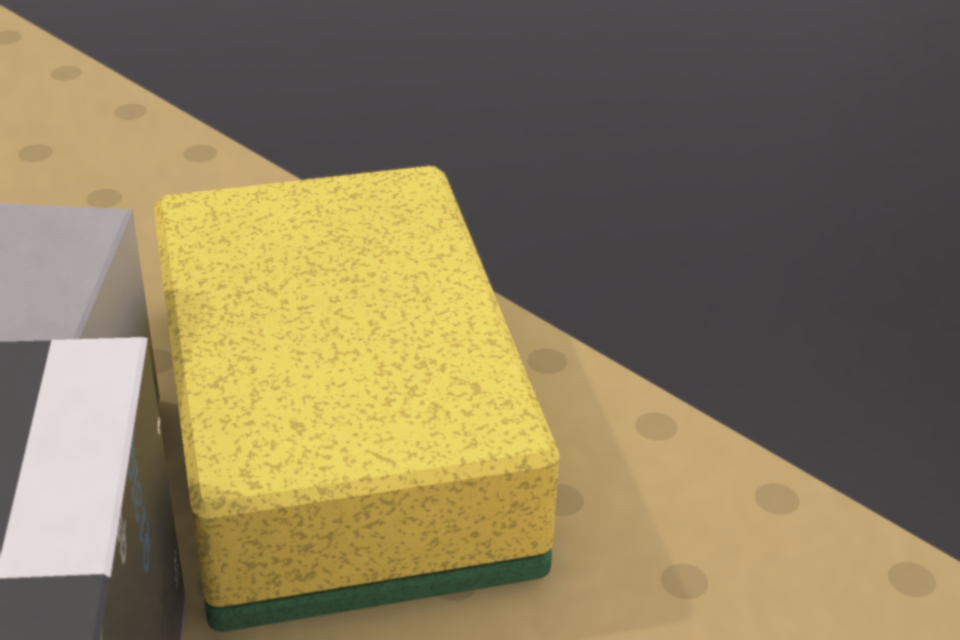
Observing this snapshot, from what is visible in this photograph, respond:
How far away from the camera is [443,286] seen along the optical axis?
0.311 m

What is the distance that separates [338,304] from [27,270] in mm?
61

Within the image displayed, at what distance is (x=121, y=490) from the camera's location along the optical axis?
0.717ft

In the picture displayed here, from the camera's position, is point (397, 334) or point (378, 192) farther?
point (378, 192)

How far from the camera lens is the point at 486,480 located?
0.887 feet

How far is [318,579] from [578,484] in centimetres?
6.4

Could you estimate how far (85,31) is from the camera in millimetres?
2450

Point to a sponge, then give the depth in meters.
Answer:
(348,399), 0.282 meters

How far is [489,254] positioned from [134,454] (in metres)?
1.754

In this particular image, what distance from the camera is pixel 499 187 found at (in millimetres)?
2108

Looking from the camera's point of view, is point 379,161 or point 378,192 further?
point 379,161

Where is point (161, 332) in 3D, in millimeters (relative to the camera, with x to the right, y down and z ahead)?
(-75, 3, 350)

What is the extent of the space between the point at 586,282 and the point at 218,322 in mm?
1647

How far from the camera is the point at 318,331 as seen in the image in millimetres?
298

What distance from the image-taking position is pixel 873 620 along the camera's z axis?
285 mm

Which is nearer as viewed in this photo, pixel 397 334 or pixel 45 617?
pixel 45 617

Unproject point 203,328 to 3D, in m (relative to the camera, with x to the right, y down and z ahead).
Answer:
(-0.055, 0.002, 0.298)

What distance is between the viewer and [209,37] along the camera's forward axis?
2443mm
